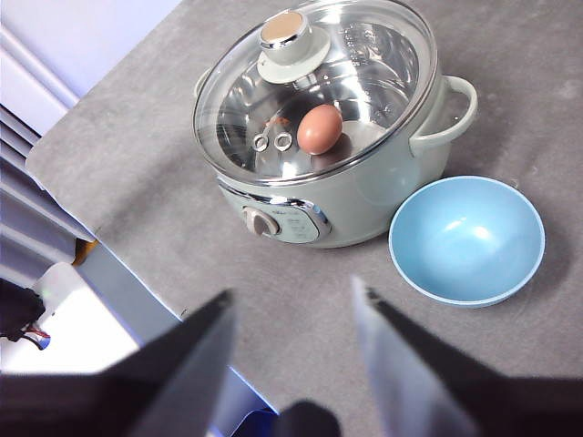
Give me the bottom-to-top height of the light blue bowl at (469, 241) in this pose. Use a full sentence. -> The light blue bowl at (469, 241) rises 5.3 centimeters from the table.
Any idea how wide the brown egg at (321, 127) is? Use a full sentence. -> The brown egg at (321, 127) is approximately 5.4 centimeters in width.
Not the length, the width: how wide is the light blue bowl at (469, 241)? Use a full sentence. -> Width-wise, the light blue bowl at (469, 241) comes in at 11.8 centimeters.
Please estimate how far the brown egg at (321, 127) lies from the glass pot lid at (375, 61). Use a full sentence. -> The distance of the brown egg at (321, 127) from the glass pot lid at (375, 61) is about 9.2 centimeters.
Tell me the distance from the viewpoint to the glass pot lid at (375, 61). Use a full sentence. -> The camera is separated from the glass pot lid at (375, 61) by 43.2 centimeters.
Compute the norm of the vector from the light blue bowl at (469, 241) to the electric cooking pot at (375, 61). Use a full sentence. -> The light blue bowl at (469, 241) and the electric cooking pot at (375, 61) are 20.8 centimeters apart.
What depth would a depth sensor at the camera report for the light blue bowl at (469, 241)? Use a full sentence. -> The range from the camera to the light blue bowl at (469, 241) is 38.3 centimeters.
